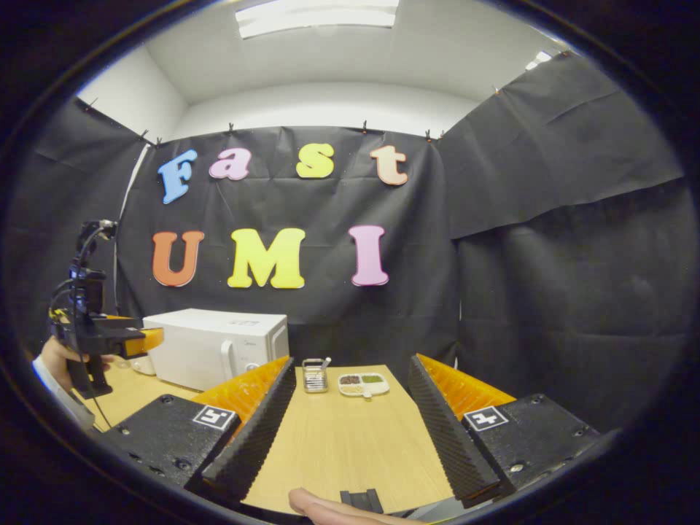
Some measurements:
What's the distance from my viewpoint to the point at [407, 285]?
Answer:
Approximately 1046 mm
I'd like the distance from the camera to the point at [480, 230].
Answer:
Approximately 863 mm
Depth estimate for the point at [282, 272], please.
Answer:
Approximately 1018 mm
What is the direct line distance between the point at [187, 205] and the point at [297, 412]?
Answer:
Approximately 1150 mm
